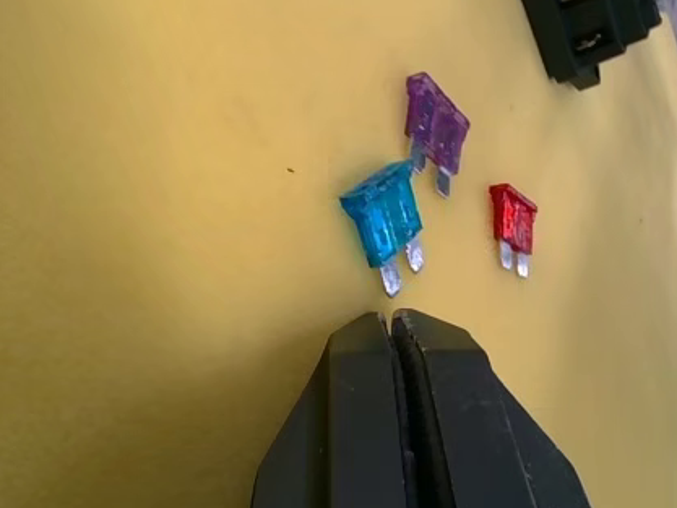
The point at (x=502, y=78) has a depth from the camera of 17.5 cm.
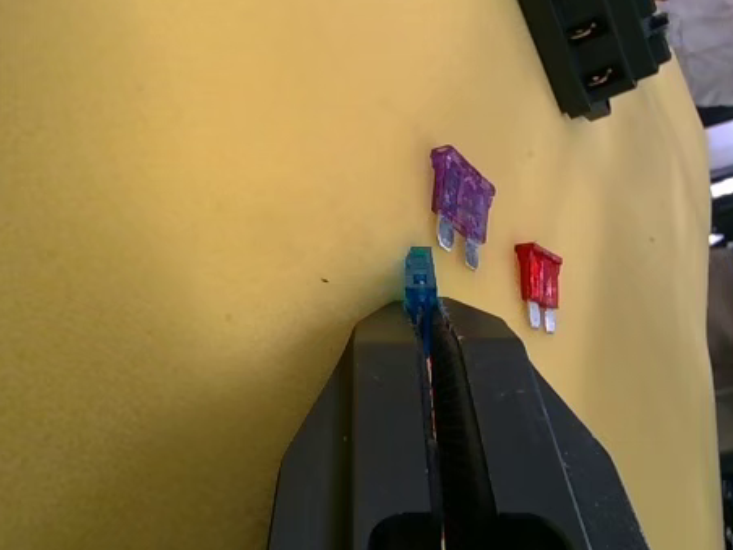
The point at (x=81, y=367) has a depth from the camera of 6.1 cm.
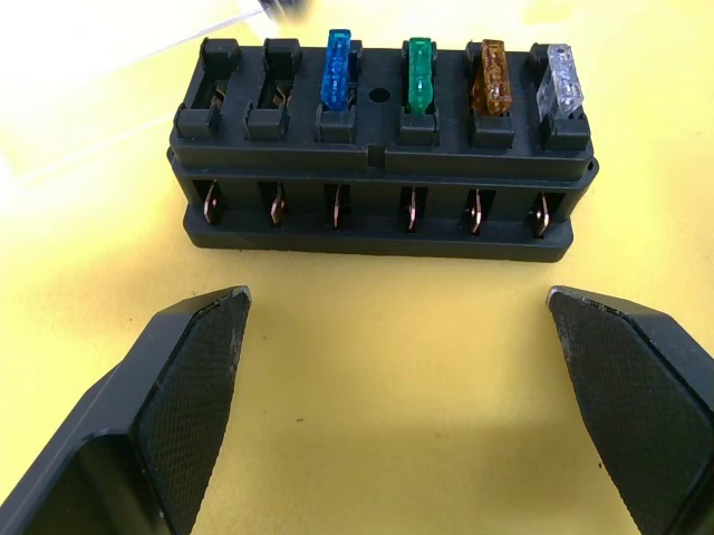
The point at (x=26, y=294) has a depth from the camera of 10.9 cm.
